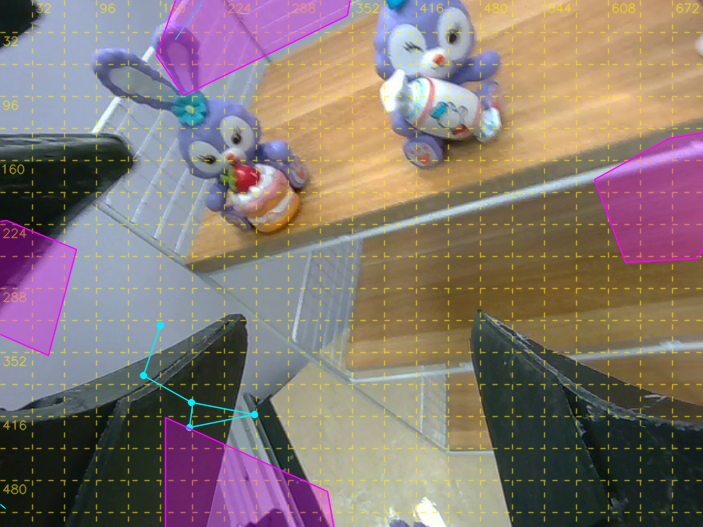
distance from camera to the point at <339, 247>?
38.1 cm.

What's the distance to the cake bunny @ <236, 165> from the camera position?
18.5 cm.

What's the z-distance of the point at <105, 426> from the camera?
6.8 cm.

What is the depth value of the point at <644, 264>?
27.2 cm.

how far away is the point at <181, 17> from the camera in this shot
26.0 cm.

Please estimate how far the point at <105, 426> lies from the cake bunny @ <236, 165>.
13.7 cm.

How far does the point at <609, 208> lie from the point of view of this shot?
30.5 cm.

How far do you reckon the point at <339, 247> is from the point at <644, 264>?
22.7 cm.

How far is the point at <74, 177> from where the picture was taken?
12.6 cm.

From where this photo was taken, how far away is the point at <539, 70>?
17.2 cm.

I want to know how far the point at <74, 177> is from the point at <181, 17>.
18.7 cm.

